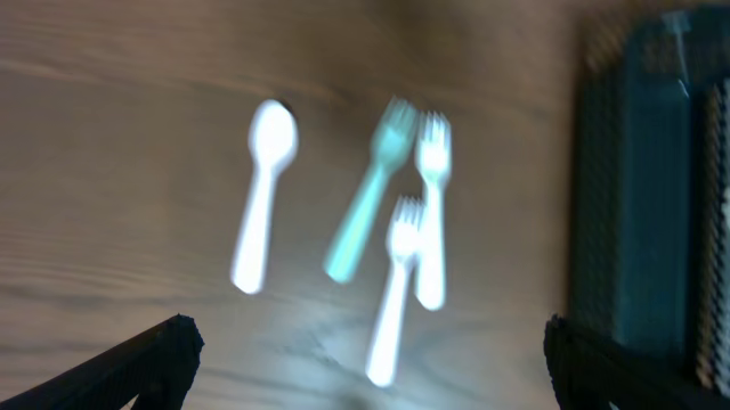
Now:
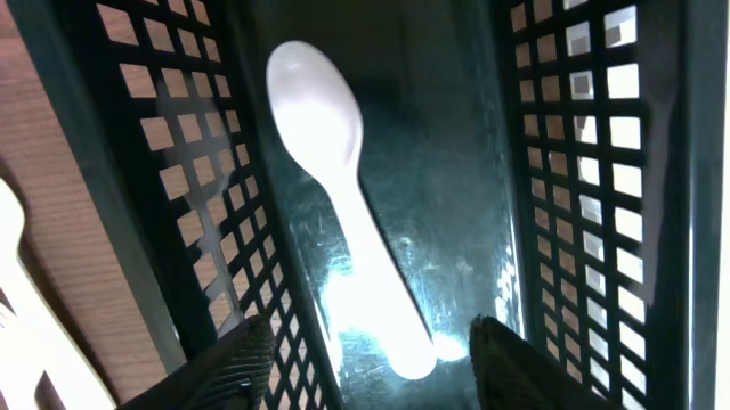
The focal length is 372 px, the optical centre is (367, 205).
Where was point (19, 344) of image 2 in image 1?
[413, 240]
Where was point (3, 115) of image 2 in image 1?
[459, 126]
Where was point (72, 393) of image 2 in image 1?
[424, 278]
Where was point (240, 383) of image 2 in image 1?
on the gripper
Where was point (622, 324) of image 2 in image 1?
out of view
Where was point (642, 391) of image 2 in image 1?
out of view
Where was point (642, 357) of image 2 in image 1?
out of view
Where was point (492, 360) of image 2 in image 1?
on the gripper
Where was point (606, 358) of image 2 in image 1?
out of view
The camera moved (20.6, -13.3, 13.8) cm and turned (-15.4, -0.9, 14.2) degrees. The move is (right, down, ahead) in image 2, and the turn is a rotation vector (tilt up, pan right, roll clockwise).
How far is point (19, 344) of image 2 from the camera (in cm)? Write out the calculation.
In image 1: (413, 240)
Lens distortion: small
Corrected for the turn = (413, 240) rotated by (15.4, 0.9, -14.2) degrees = (414, 127)
Parallax in x = 414 − 19 = 395 px
Pixels from centre = 414 − 367 = 47 px
Depth = (focal length × move right − pixels from centre × move ahead) ÷ parallax = (372 × 20.6 − 47 × 13.8) ÷ 395 = (7663.2 − 648.6) ÷ 395 = 7014.6 ÷ 395 = 17.8 cm
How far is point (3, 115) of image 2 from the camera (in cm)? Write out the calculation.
In image 1: (459, 126)
Lens distortion: small
Corrected for the turn = (459, 126) rotated by (15.4, 0.9, -14.2) degrees = (438, -12)
Parallax in x = 438 − 3 = 435 px
Pixels from centre = 438 − 367 = 71 px
Depth = (focal length × move right − pixels from centre × move ahead) ÷ parallax = (372 × 20.6 − 71 × 13.8) ÷ 435 = (7663.2 − 979.8) ÷ 435 = 6683.4 ÷ 435 = 15.4 cm
